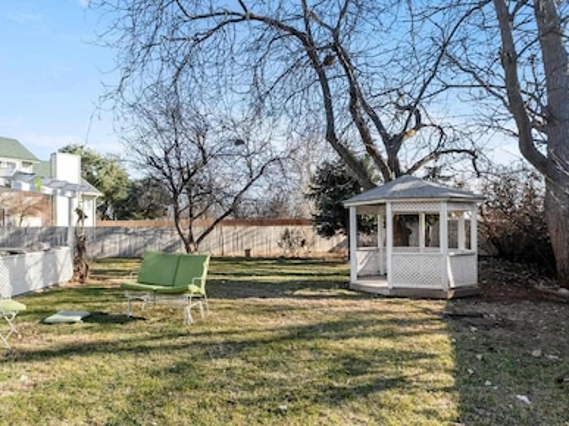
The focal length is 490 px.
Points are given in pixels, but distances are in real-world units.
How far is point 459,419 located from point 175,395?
2.32 meters

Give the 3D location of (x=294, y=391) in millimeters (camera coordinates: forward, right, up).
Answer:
(4435, 84, -1629)

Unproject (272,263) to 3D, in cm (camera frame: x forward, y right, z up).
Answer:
(1931, -52, -201)

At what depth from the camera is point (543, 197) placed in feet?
44.7

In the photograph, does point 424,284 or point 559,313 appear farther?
point 424,284

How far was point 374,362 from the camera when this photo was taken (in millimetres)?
5536

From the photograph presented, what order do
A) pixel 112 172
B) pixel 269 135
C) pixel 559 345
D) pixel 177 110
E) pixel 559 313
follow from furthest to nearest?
pixel 112 172
pixel 269 135
pixel 177 110
pixel 559 313
pixel 559 345

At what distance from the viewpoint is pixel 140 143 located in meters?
15.9

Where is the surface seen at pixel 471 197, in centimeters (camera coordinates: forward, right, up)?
(1157, 404, 31)

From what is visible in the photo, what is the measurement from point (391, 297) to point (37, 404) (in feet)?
27.5

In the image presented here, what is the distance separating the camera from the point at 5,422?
341cm

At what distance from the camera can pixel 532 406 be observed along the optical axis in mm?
4412

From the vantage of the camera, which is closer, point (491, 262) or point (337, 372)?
point (337, 372)

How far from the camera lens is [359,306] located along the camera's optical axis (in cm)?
948

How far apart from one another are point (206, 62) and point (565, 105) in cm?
787

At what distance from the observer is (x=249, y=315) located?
26.6ft

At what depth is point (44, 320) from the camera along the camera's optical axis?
6.92 m

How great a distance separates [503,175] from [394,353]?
10013mm

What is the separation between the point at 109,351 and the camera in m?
5.49

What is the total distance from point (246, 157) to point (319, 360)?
492 inches

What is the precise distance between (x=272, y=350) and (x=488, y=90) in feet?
26.7

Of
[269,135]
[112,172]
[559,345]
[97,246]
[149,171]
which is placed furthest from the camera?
[112,172]

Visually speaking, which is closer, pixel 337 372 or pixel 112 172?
pixel 337 372
